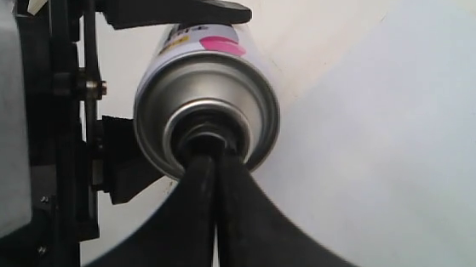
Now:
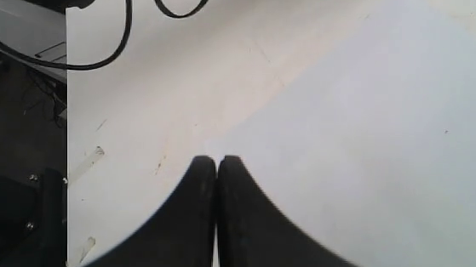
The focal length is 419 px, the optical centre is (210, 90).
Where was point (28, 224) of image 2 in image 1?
[40, 249]
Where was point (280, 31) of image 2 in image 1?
[290, 38]
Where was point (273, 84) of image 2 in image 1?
[285, 95]
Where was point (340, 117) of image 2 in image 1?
[358, 128]
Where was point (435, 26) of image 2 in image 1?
[458, 26]
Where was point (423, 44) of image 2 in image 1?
[446, 46]
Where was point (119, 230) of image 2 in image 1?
hidden
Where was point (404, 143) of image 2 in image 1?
[431, 155]
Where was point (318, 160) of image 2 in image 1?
[336, 175]
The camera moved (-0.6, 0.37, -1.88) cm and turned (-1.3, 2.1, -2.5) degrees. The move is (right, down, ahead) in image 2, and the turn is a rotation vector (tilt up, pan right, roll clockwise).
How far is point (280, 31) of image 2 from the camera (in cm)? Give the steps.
In image 1: (290, 38)
Lens distortion: small
Without the rotation = (290, 38) rotated by (1.3, -2.1, 2.5) degrees = (277, 32)
Disparity in x = 277 - 280 = -3 px, too small to triangulate
Estimated depth ≈ 41.1 cm
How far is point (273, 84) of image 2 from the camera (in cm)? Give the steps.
In image 1: (285, 95)
Lens distortion: small
Without the rotation = (285, 95) rotated by (1.3, -2.1, 2.5) degrees = (269, 88)
Disparity in x = 269 - 273 = -4 px, too small to triangulate
Estimated depth ≈ 38.0 cm
